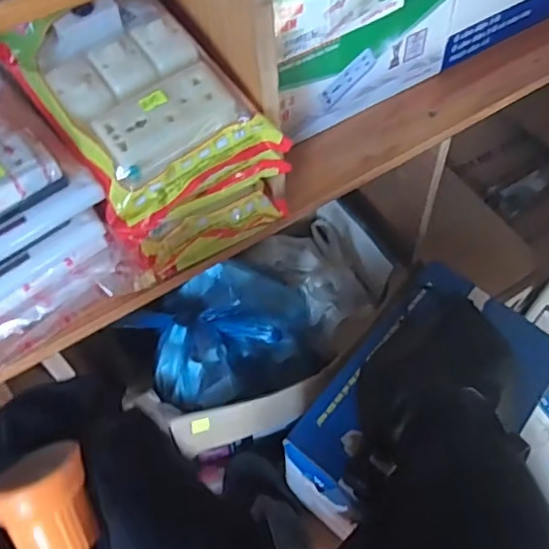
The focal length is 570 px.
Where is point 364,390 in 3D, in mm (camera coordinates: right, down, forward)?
(93, 113, 582)

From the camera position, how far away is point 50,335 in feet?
1.723

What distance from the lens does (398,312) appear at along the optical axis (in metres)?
0.724

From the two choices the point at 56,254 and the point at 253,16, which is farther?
the point at 56,254

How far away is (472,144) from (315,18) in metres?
0.637

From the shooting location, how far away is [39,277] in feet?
1.543

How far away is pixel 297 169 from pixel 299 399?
298mm

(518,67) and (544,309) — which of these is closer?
(518,67)

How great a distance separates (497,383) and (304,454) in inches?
8.81

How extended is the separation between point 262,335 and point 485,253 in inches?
15.21

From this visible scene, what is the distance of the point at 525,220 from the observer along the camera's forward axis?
1023 millimetres

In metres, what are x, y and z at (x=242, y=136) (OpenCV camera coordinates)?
(-0.024, -0.111, 0.448)

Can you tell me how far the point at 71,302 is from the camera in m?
0.531

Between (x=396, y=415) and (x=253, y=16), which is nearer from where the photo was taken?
(x=253, y=16)

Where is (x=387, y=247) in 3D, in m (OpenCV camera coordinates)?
(0.169, -0.044, 0.834)

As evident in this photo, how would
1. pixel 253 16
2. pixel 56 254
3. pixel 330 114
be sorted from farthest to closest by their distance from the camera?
1. pixel 330 114
2. pixel 56 254
3. pixel 253 16

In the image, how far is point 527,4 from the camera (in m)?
0.689

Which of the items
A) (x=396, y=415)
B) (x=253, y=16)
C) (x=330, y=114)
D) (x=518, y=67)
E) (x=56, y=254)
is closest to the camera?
(x=253, y=16)

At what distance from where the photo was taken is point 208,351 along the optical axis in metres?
0.755

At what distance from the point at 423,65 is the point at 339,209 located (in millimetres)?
271

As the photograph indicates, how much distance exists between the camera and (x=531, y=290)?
0.848 metres

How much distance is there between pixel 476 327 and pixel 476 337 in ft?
0.056

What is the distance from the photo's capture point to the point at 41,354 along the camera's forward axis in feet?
1.747
